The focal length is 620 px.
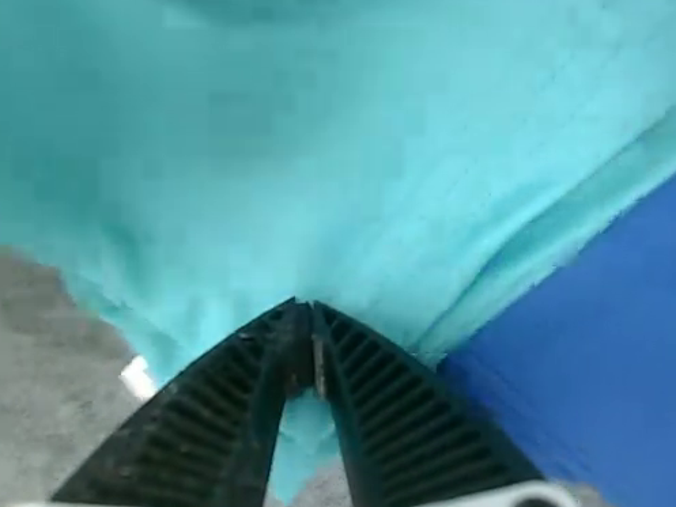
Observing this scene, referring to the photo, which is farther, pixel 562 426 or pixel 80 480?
pixel 562 426

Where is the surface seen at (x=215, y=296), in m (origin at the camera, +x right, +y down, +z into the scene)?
(-0.028, 0.010, 0.145)

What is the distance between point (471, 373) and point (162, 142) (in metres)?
0.093

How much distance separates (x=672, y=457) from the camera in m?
0.167

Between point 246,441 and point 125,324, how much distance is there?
6.4 cm

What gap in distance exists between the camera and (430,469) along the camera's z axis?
0.292 ft

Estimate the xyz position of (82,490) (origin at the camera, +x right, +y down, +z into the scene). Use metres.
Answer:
(-0.034, 0.032, 0.084)

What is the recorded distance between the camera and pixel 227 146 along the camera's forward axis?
0.442 ft

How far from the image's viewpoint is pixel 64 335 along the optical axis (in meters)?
0.162

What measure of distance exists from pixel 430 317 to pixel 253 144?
5.5cm

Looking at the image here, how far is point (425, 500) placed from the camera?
0.278 feet

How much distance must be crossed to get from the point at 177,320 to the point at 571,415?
0.103 m

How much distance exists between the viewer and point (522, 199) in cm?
13.4

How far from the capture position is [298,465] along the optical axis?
6.22 inches

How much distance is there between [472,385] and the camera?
0.520ft

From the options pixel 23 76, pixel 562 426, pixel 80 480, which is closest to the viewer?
pixel 80 480

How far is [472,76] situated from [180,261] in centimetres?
7.7

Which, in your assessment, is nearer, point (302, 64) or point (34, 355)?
point (302, 64)

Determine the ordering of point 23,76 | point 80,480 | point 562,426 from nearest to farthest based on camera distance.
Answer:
1. point 80,480
2. point 23,76
3. point 562,426

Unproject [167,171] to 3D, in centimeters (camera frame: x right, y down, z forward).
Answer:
(-3.8, -1.8, 13.7)

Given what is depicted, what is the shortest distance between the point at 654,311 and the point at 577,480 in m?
0.053

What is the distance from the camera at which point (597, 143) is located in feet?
0.429

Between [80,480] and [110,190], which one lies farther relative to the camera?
[110,190]
